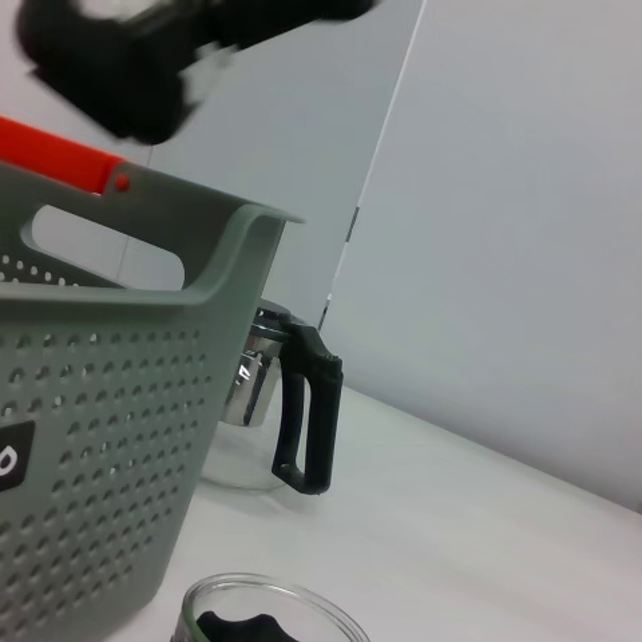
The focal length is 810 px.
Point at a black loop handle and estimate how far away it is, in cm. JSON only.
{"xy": [305, 357], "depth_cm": 52.6}
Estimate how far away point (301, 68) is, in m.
0.805
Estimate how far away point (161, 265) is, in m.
0.719
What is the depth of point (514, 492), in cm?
74.2
